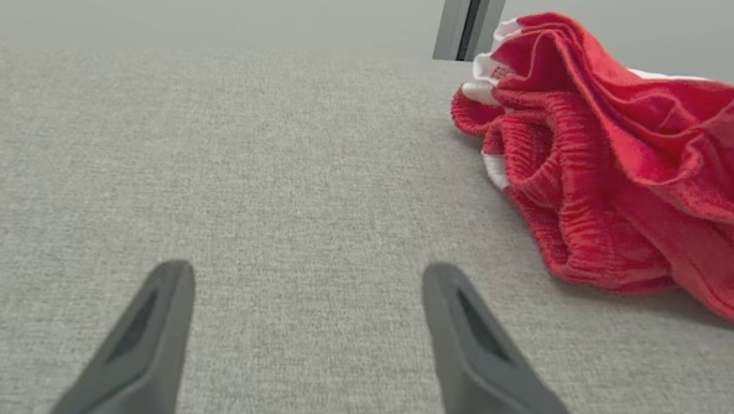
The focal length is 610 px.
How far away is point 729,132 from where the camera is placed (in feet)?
0.602

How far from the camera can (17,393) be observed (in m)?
0.159

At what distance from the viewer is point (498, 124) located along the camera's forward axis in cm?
27.5

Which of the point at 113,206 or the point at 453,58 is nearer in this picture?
the point at 113,206

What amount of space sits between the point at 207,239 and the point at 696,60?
0.748m

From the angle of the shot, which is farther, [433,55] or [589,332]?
[433,55]

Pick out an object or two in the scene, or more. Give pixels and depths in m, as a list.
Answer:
- garment (714, 193): 0.192 m

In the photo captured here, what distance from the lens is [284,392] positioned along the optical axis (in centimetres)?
17.1

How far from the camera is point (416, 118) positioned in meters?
0.319

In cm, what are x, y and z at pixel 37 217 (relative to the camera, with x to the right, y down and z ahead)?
(-12.2, 0.4, 21.6)

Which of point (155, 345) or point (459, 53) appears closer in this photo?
point (155, 345)

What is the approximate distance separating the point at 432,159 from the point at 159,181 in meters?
0.123

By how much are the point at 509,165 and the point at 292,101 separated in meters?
0.130

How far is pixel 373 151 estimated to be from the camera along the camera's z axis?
28.3cm

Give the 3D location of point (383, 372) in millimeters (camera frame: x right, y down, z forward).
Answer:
(5, 50, 181)

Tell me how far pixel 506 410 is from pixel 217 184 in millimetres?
192

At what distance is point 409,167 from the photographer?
0.275 meters

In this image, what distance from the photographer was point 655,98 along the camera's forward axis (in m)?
0.209
